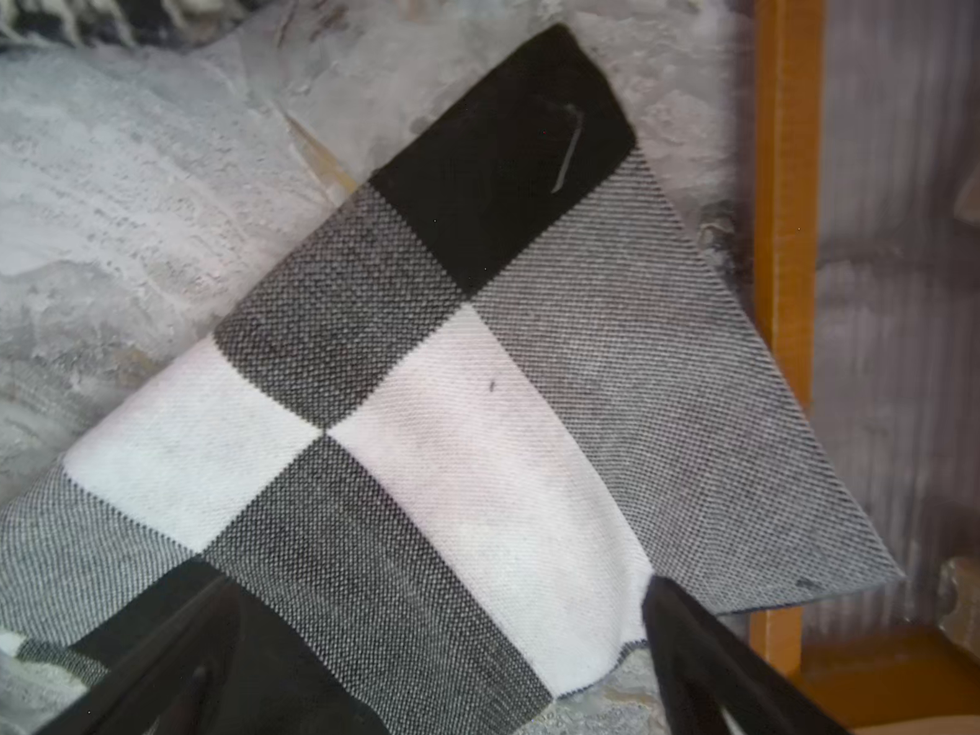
[request] my fingertips and the scarf at 422,386: how far apart in m? Roughly is fine. Use a full sentence.
[reply] The distance from the fingertips to the scarf at 422,386 is 0.09 m.
